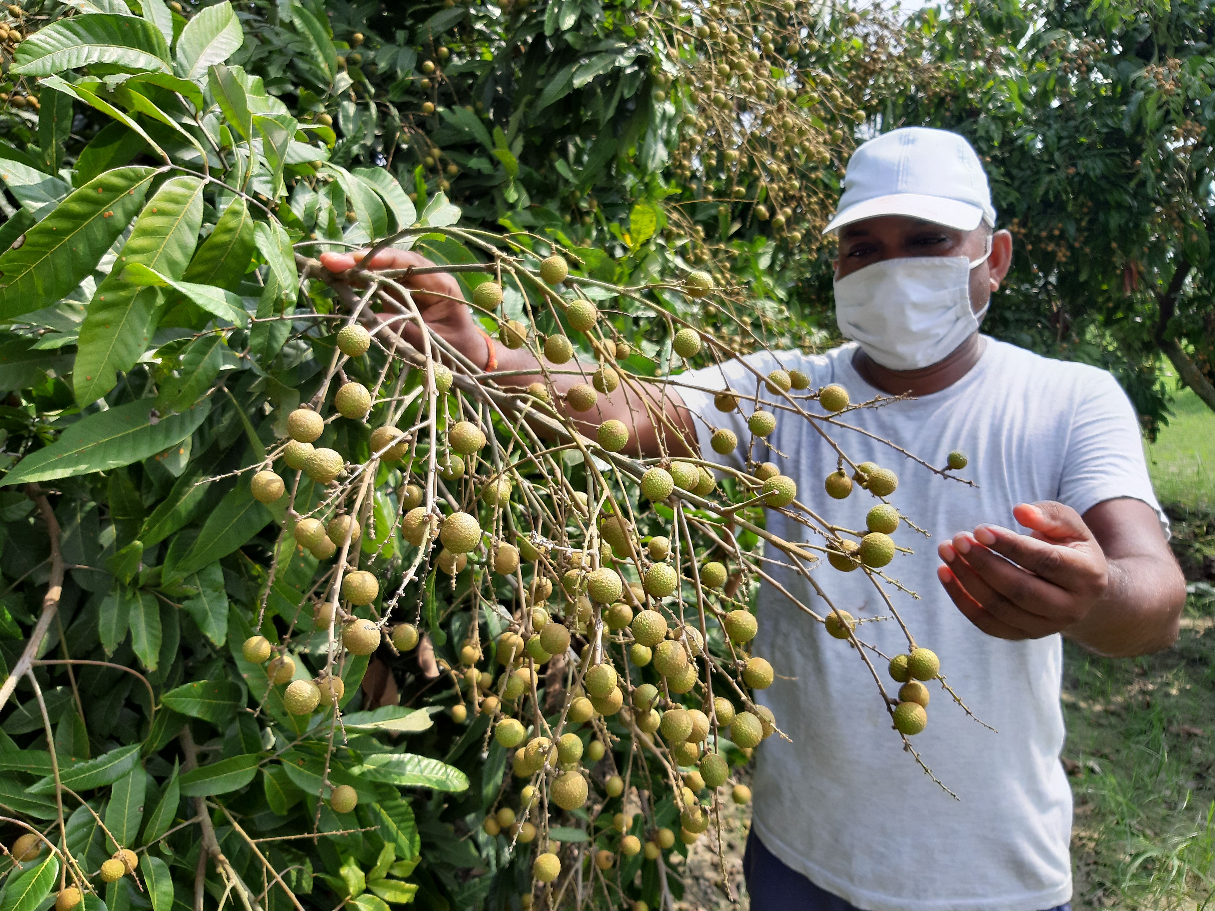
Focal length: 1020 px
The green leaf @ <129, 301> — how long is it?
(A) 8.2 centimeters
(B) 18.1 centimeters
B
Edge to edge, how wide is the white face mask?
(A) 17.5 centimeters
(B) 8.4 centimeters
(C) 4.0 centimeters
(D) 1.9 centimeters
A
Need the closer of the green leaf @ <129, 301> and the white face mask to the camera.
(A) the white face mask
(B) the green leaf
B
